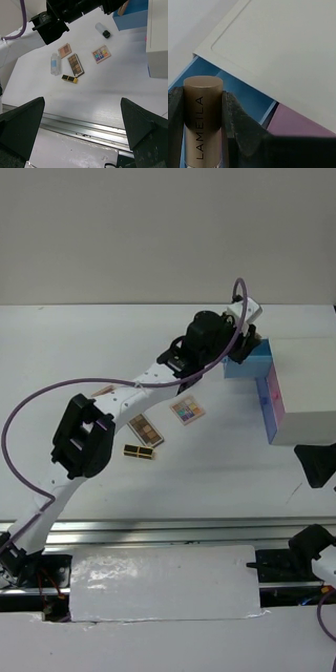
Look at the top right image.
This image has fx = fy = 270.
Judging by eye, the white box at x=324, y=31 is 23.9 centimetres from the camera.
Comparing how far pixel x=175, y=3 and pixel x=283, y=18 are from the camera, the nearer is pixel x=283, y=18.
The z-distance from the camera to pixel x=321, y=48 is 22.9 centimetres.
In this image, the depth of pixel x=317, y=3 is roughly 25.6 centimetres.
Measured from the camera, pixel x=299, y=92 is 20.5 centimetres away.
Pixel x=258, y=9 is at a depth of 24.2 centimetres.
